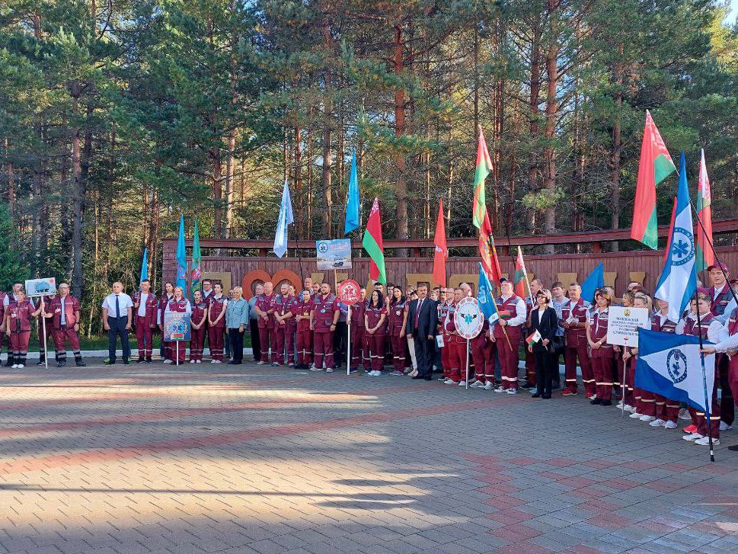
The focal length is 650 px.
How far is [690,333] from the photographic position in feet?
30.8

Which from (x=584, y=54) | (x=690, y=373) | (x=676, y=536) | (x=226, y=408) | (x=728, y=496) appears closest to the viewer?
(x=676, y=536)

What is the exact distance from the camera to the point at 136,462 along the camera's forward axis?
737 cm

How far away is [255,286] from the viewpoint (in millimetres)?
18650

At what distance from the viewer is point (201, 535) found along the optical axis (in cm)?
519

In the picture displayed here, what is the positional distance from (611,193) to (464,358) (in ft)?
51.2

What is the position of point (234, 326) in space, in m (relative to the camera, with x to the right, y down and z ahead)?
(-3.64, 1.35, 17.55)

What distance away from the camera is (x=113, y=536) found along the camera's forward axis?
16.9ft

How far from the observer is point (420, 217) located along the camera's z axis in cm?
3089

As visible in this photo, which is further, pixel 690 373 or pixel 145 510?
pixel 690 373

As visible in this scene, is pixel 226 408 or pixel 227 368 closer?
pixel 226 408

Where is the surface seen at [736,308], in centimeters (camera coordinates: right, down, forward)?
(488, 42, 866)

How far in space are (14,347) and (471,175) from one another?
19599 millimetres

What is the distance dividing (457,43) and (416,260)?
10727mm

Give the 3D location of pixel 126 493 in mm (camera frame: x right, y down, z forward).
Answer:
(-2349, 2091, 6222)

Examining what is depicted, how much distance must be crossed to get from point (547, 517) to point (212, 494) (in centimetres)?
313

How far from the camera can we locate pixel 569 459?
7.65 metres

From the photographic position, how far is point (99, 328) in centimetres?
2649

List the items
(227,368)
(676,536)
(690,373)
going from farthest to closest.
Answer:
(227,368), (690,373), (676,536)

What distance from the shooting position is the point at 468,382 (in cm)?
1384

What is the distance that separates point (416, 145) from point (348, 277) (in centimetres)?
502

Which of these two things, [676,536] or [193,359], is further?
[193,359]

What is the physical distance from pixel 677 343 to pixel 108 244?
28944mm
